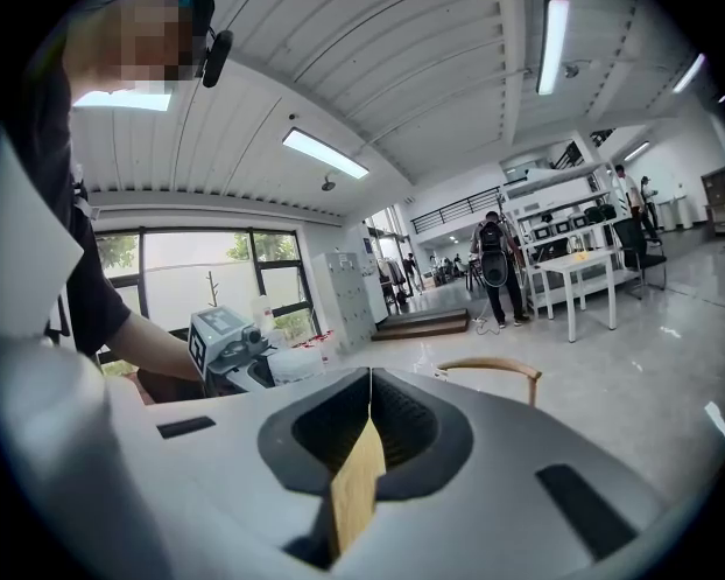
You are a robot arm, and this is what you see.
Which lies at a shorter distance from the camera: the spot at (x=275, y=148) or the spot at (x=453, y=145)? Answer: The spot at (x=275, y=148)
Which lies at a shorter distance from the camera: the spot at (x=317, y=287) or the spot at (x=224, y=176)? Answer: The spot at (x=224, y=176)
Which lies at a shorter distance from the camera: the spot at (x=528, y=332) or the spot at (x=336, y=222)? Answer: The spot at (x=528, y=332)
The spot at (x=410, y=253) is how far from the camera? Round it. Answer: 4.6 m
So how far is the spot at (x=410, y=253) from the spot at (x=224, y=176)? Round it. Answer: 4.3 m
From the spot at (x=336, y=222), how far is the spot at (x=453, y=145)? Round it. Answer: 2.9 m
How far is the spot at (x=275, y=148) located from the spot at (x=528, y=332)? Round it. Answer: 3.8 m
